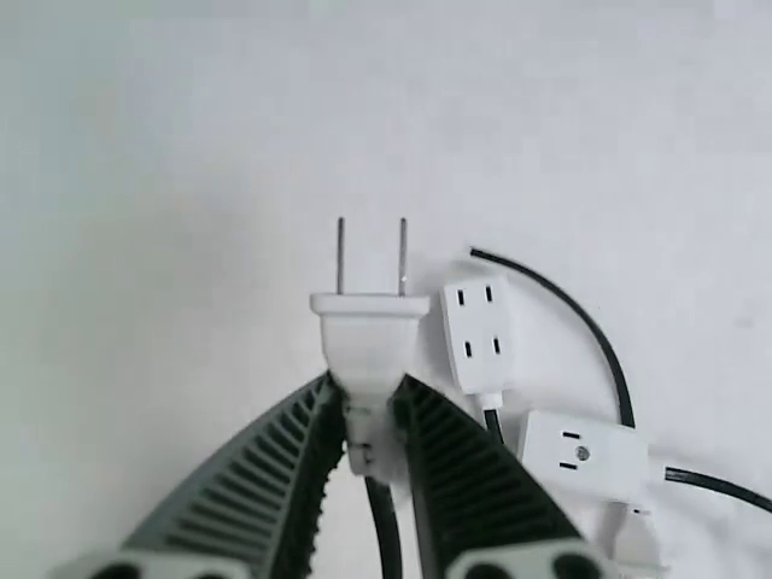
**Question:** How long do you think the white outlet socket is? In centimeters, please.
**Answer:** Around 5.3 centimeters.

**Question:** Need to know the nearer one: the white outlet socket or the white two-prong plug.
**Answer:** The white two-prong plug.

